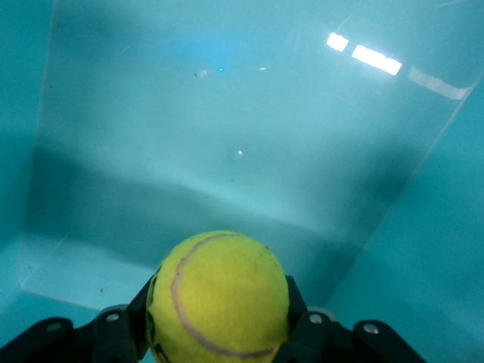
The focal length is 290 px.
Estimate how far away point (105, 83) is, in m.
0.153
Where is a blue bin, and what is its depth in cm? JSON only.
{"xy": [313, 128], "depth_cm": 16.9}
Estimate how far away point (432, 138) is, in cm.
17.5
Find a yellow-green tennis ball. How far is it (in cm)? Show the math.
Position in the image: (217, 302)
Edges: (147, 296), (287, 296)
Size in the image = 287 - 147 = 140 px
Physical size ≈ 6.2 cm
Depth = focal length * physical size / size in the image = 290 * 6.2 / 140 = 12.8 cm
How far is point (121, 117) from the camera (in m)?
0.161
